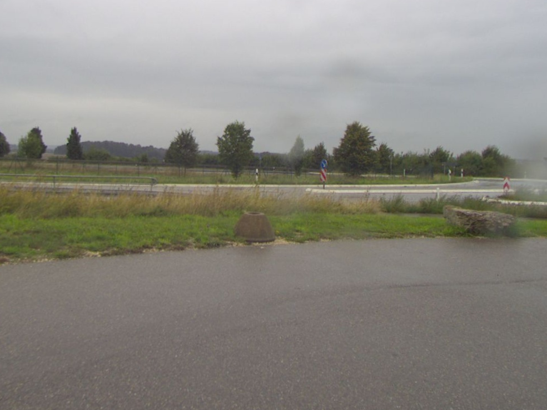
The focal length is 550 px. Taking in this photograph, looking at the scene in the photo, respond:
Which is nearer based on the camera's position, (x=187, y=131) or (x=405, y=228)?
(x=405, y=228)

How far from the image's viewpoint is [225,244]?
865 centimetres

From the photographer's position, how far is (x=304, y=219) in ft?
37.1

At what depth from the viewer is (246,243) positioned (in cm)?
889

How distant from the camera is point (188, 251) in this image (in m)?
7.86

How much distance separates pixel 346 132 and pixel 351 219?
4541 centimetres

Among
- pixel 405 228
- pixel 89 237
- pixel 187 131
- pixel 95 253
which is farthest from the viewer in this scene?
pixel 187 131

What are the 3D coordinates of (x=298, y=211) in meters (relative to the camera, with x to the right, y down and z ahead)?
(0.51, 0.14, 12.50)

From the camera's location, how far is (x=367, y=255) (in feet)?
27.3

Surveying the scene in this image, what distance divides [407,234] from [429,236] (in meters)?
0.38

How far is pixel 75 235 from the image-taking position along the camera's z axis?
786 cm

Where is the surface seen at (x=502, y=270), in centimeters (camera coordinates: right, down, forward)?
(290, 80, 779)

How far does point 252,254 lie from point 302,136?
6248 cm

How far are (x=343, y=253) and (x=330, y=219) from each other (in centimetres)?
334

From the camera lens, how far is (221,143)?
44686mm

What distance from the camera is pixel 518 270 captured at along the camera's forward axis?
7778 mm

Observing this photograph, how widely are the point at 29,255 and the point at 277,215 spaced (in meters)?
5.91

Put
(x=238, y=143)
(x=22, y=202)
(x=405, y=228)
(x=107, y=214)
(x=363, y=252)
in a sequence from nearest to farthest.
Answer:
(x=363, y=252)
(x=22, y=202)
(x=107, y=214)
(x=405, y=228)
(x=238, y=143)

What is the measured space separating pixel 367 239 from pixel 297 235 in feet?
3.85

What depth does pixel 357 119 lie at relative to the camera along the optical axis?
5705 centimetres

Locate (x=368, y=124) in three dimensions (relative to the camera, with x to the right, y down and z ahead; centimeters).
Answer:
(936, -782, 5761)

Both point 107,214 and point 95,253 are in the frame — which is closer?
point 95,253

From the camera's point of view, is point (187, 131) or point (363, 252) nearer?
point (363, 252)
